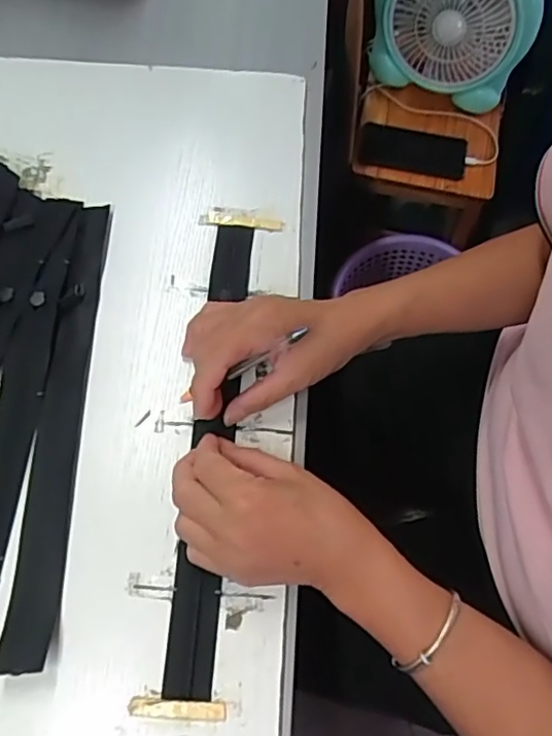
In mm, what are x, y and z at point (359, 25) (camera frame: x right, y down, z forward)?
(108, -441, 779)

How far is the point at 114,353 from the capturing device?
0.473 meters

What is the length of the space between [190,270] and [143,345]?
75 mm

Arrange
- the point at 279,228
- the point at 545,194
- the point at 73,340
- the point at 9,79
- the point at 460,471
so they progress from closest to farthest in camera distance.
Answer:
the point at 545,194 < the point at 73,340 < the point at 279,228 < the point at 9,79 < the point at 460,471

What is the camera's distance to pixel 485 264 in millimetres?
482

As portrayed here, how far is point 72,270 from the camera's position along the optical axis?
498mm

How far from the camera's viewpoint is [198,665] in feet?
1.301

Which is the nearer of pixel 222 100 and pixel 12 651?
pixel 12 651

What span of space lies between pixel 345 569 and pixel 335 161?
0.751 m

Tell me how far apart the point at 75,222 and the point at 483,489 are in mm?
404

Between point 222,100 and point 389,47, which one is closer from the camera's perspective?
point 222,100

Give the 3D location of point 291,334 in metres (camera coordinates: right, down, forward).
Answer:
(0.011, -0.023, 0.409)

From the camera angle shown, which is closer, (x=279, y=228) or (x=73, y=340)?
(x=73, y=340)

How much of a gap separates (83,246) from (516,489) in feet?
1.268

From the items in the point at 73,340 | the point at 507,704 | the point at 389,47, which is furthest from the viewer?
the point at 389,47

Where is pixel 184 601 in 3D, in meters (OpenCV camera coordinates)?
(-0.060, 0.154, 0.410)

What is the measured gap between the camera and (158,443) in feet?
1.478

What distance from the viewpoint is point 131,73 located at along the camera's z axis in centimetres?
59.0

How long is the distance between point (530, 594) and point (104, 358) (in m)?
0.343

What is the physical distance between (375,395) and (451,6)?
589mm

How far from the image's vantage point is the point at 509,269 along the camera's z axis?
480mm

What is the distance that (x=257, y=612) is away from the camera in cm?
40.9

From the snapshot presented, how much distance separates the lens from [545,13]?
0.846 meters
